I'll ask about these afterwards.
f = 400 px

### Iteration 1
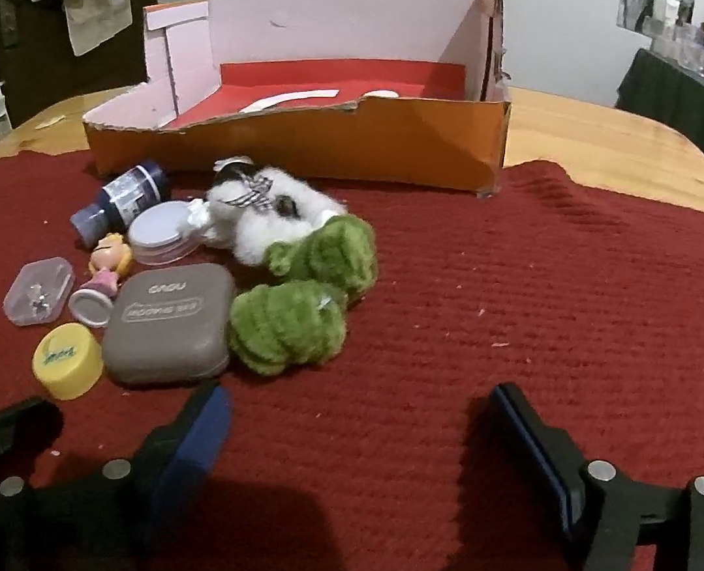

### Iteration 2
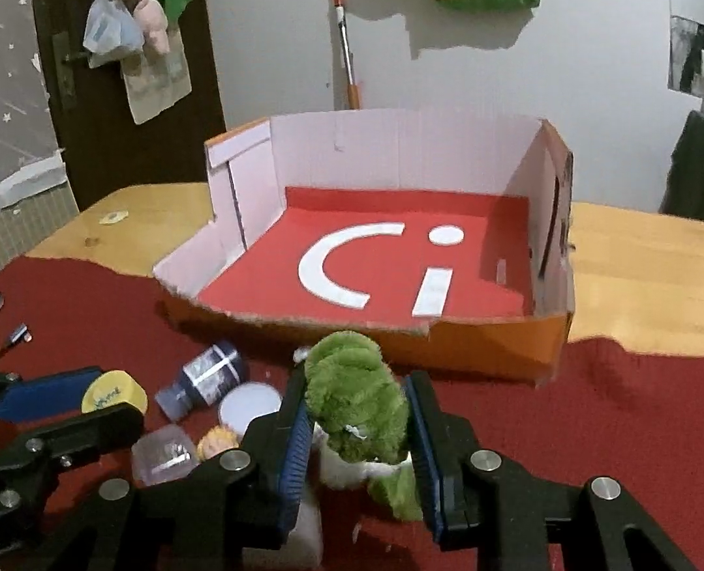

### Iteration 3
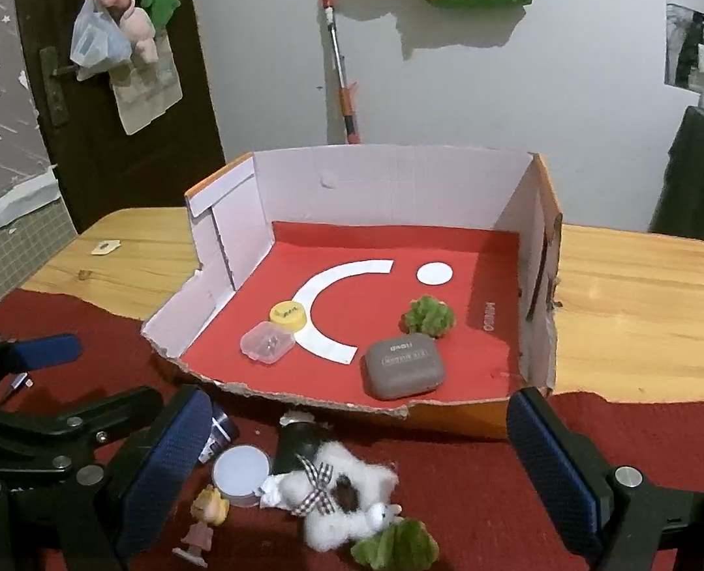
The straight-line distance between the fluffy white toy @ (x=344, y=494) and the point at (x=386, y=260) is 245 millimetres.
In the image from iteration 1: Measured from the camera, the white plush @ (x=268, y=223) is 146 millimetres away.
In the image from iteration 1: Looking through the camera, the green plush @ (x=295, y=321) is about 117 millimetres away.
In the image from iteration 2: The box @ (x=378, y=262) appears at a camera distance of 338 millimetres.
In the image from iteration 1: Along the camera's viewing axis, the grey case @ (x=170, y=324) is 121 millimetres out.
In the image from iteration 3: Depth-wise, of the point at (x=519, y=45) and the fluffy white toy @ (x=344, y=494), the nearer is the fluffy white toy @ (x=344, y=494).
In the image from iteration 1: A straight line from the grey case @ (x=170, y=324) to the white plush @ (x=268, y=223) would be 52 millimetres long.
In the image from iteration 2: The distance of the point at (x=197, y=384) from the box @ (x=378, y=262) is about 183 millimetres.
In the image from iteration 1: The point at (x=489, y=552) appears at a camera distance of 84 millimetres.
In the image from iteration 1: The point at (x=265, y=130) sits 186 millimetres from the camera.
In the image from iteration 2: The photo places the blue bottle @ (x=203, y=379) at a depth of 214 millimetres.
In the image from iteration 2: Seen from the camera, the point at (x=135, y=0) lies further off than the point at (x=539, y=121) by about 662 millimetres.
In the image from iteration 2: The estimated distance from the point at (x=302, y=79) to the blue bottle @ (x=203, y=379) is 1546 millimetres.
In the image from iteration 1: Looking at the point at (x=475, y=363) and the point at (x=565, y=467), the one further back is the point at (x=475, y=363).
